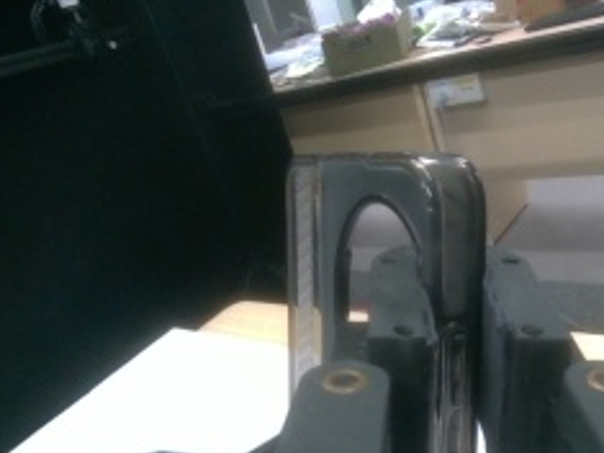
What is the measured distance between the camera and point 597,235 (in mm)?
1807

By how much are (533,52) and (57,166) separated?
3.968ft

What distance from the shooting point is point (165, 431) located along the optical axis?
0.52 m

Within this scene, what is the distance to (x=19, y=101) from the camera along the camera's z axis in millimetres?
1351

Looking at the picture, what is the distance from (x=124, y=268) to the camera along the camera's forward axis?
1507 mm

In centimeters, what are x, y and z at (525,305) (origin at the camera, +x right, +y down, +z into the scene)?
(3.3, 1.2, 7.9)

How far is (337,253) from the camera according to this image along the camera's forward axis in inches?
4.62

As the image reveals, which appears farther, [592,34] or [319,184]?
[592,34]

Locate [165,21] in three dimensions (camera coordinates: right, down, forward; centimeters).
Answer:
(-32.9, -50.6, 148.1)

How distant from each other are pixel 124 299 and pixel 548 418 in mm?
1520

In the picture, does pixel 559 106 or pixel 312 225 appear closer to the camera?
pixel 312 225

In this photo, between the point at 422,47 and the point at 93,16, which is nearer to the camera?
the point at 93,16

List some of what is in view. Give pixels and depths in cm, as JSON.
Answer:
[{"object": "phone case", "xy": [445, 263], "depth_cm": 9.2}]

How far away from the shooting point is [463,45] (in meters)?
1.61

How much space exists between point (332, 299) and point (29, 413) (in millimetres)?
1397

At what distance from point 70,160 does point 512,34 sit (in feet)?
3.93

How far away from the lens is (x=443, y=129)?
1714mm

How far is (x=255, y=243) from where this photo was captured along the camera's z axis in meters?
1.71
